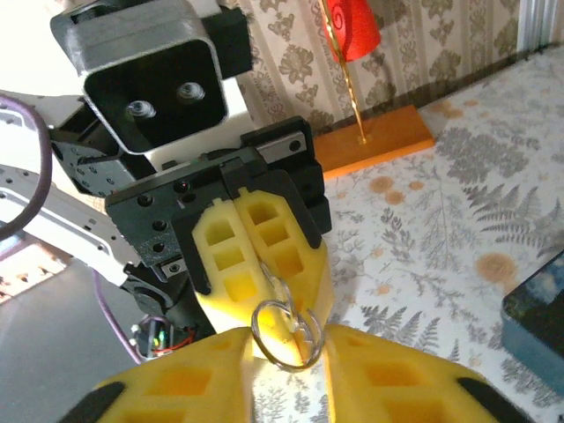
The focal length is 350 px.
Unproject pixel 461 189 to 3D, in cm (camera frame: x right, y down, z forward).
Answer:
(25.7, -3.2, 49.6)

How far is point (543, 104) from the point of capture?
0.551m

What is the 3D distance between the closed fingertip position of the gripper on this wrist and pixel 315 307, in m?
0.026

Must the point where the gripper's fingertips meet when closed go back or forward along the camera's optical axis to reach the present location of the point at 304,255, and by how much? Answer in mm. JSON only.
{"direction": "forward", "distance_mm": 33}

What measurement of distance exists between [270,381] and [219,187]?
1.112 feet

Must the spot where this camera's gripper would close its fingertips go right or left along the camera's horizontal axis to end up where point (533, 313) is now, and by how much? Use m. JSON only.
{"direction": "right", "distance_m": 0.208}

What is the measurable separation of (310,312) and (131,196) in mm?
88

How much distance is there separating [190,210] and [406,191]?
45.7cm

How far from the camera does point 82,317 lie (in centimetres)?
61.7

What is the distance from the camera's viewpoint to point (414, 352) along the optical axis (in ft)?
0.238

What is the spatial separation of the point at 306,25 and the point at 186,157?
0.540 m

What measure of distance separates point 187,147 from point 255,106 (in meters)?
0.542

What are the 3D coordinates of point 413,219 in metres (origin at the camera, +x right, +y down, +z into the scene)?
(0.185, 0.012, 0.492)

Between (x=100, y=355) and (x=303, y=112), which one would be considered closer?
(x=100, y=355)

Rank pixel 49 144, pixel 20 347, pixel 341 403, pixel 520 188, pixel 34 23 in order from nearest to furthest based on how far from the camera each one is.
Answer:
pixel 341 403 → pixel 49 144 → pixel 520 188 → pixel 34 23 → pixel 20 347

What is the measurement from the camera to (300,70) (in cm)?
65.0

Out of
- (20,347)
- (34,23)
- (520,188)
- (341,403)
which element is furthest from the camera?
(20,347)

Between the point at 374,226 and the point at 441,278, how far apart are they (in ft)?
0.408

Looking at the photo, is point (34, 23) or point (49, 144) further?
point (34, 23)

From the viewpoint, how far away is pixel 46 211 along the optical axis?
0.373 m

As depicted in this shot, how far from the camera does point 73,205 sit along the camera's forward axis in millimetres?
396

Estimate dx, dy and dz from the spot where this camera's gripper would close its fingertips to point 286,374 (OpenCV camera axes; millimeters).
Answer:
(2, 158, 313)

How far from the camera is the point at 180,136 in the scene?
0.132 metres

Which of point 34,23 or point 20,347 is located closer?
point 34,23

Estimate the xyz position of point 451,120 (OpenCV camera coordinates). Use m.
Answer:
(0.298, -0.162, 0.610)

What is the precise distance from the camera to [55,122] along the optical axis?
257 millimetres

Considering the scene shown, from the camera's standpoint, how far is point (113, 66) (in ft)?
0.318
